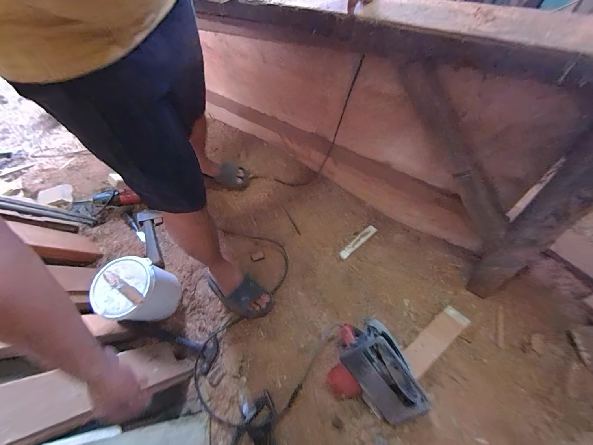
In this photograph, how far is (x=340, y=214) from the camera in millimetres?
1094

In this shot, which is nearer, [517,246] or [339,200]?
[517,246]

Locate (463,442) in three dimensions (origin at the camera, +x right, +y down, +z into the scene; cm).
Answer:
(44.9, 58.9, 69.2)

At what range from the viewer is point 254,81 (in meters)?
1.04

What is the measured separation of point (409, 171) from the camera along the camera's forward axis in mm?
890

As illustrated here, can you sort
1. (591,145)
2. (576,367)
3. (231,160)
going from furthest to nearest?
(231,160) → (576,367) → (591,145)

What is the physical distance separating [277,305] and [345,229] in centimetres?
40.4

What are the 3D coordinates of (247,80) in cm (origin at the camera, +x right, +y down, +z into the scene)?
(-20.3, -58.2, 105.8)

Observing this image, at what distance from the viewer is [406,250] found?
0.99 meters

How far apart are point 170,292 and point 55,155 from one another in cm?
124.1

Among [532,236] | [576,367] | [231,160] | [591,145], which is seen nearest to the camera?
[591,145]

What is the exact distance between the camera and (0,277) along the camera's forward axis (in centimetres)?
28.8

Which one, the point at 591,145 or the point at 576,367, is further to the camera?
the point at 576,367

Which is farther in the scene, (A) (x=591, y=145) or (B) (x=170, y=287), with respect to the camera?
(B) (x=170, y=287)

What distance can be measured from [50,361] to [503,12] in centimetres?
95.8

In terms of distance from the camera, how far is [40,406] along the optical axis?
54.0 cm

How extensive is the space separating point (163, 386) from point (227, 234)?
558mm

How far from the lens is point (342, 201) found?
1.11m

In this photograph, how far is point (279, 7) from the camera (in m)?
0.66

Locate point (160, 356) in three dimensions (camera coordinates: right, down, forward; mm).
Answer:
(-418, 412, 793)

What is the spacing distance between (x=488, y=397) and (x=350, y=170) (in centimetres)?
84.5

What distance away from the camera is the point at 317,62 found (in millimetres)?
841

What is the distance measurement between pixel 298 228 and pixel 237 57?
2.366 ft
